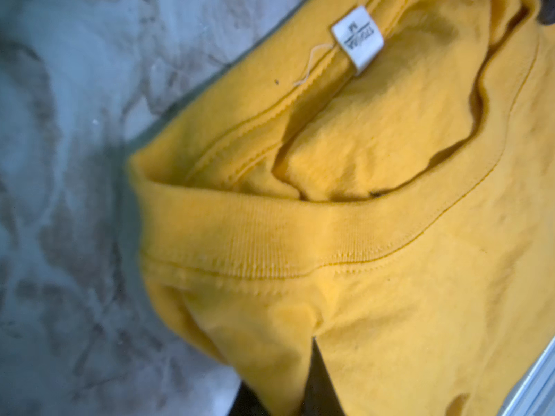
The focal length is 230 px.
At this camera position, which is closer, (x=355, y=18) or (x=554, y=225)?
(x=355, y=18)

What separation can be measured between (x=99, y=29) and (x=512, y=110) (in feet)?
0.593

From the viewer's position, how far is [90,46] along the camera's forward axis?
0.226ft

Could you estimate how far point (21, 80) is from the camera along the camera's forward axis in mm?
66

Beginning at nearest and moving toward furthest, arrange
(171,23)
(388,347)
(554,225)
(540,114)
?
1. (171,23)
2. (388,347)
3. (540,114)
4. (554,225)

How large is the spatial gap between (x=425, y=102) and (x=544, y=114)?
10.2 centimetres

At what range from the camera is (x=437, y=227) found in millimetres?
106

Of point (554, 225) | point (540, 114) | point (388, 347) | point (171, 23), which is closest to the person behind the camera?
point (171, 23)

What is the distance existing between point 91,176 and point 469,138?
0.503 feet

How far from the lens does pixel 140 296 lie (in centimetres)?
8.2

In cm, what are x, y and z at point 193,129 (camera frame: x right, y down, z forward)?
(-2.7, -2.3, 7.7)

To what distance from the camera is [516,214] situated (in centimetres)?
13.1

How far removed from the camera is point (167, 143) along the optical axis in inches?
2.98

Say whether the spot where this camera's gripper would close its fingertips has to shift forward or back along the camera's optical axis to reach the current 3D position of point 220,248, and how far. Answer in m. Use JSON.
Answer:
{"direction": "back", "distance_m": 0.024}

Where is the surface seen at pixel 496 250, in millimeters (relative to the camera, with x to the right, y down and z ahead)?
(131, 23, 131)

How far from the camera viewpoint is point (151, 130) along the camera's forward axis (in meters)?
0.077

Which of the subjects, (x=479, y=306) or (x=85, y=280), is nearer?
(x=85, y=280)

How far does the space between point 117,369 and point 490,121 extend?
0.612 feet

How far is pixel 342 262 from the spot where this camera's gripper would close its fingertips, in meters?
0.040

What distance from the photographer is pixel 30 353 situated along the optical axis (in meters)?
0.075

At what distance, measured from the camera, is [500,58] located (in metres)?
0.108

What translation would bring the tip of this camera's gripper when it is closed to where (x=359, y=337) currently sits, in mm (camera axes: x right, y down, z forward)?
(31, 1, 6)

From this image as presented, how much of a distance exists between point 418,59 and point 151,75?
9.7 cm

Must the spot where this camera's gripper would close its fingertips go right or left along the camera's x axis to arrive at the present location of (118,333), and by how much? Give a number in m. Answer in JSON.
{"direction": "left", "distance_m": 0.060}

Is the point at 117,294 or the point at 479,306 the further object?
the point at 479,306

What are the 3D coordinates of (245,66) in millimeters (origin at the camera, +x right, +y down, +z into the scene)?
(-10, -44, 80)

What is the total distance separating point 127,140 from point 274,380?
0.079m
